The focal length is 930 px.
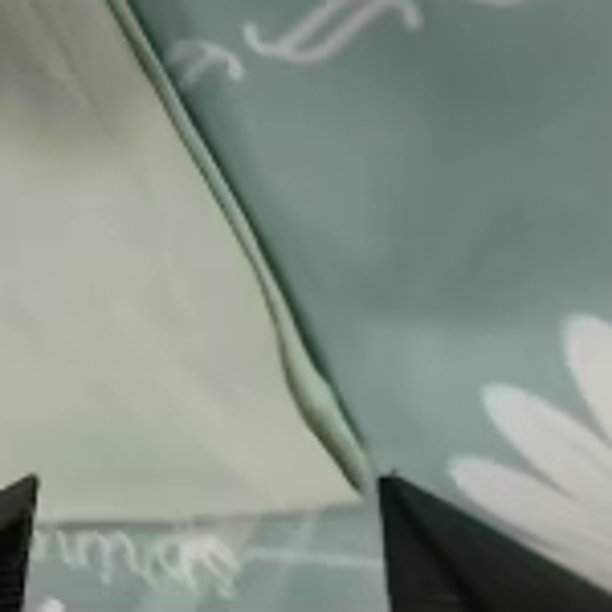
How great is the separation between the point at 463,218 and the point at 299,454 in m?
0.073

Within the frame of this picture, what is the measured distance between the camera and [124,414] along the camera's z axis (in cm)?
23.5

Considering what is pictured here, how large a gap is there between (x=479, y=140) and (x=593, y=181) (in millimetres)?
19

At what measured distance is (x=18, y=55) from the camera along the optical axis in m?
0.194

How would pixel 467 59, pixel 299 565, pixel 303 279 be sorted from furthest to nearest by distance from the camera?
pixel 299 565
pixel 303 279
pixel 467 59

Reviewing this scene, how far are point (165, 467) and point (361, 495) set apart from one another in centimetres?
5.6

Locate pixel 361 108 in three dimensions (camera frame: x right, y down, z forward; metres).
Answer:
(0.009, -0.034, 0.164)

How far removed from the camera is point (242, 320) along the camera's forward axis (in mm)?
200

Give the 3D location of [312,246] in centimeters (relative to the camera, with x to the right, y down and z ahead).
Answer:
(0.1, -1.1, 18.3)

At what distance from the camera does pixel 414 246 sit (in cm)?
17.2

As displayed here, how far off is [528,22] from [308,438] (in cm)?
10.1

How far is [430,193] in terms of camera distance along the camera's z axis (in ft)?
0.544

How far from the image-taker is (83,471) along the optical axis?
0.257 metres

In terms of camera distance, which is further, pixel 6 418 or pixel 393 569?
pixel 6 418

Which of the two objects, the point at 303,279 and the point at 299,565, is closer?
the point at 303,279

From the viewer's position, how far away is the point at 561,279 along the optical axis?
162mm

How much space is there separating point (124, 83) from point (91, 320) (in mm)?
64

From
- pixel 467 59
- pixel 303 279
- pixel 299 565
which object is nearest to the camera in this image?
pixel 467 59

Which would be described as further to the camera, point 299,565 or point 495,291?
point 299,565

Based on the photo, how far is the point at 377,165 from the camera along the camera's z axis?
0.168 metres

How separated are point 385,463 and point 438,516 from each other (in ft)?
0.092

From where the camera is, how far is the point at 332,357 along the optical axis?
0.635ft

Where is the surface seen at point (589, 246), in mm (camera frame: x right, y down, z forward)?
(45, -9, 157)
